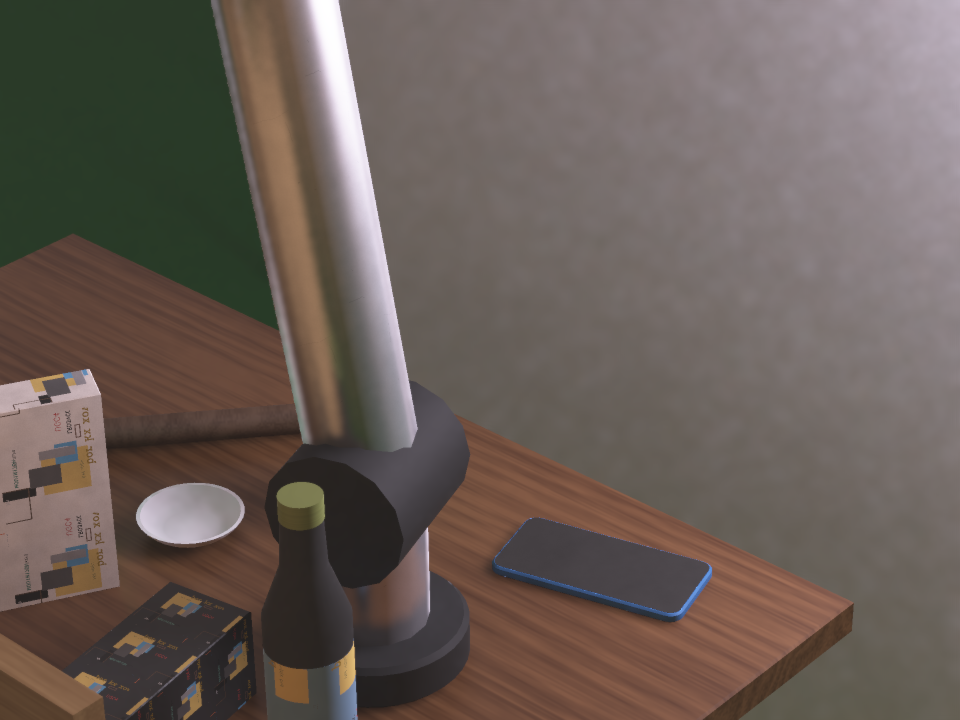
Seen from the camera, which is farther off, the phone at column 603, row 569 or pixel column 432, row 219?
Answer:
pixel column 432, row 219
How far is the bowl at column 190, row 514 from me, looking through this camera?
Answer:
about 2.10 metres
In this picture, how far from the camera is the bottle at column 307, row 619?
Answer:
about 1.73 metres
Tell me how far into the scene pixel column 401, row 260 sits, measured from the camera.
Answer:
about 2.69 metres
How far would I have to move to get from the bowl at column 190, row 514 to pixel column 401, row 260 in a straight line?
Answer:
about 0.65 metres
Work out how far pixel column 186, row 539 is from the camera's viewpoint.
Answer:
about 2.07 metres
